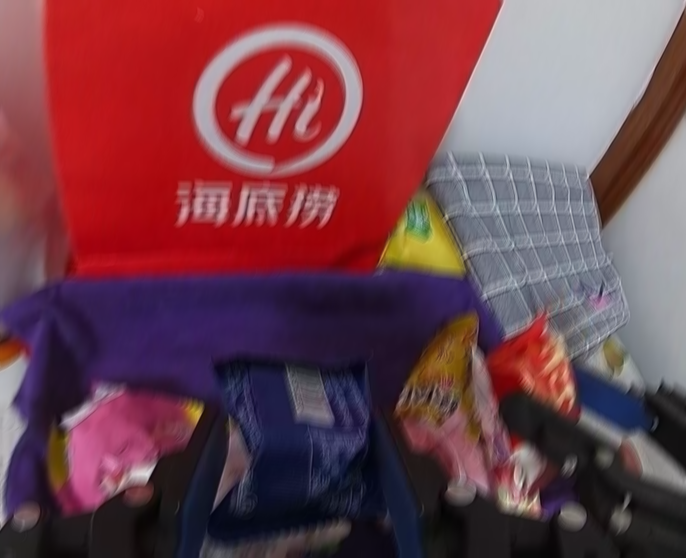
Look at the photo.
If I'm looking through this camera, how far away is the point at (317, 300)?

The point at (317, 300) sits about 280 millimeters away.

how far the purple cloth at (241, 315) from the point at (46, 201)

I get 159 millimeters.

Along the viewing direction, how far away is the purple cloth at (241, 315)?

That's 258 millimeters.

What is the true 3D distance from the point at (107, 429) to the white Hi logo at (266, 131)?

Estimated: 160 millimeters.

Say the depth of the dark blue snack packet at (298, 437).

Approximately 99 millimeters.

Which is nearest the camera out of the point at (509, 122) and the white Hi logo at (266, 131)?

Closer: the white Hi logo at (266, 131)

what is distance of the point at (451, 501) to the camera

71 millimeters, roughly.

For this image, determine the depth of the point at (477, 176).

375 millimeters from the camera.

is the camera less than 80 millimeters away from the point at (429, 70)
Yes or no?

No

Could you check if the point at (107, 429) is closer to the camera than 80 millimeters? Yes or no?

No

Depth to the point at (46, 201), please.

It's roughly 199 millimeters from the lens.

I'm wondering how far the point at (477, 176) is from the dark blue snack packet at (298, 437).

Somewhere around 348 millimeters.

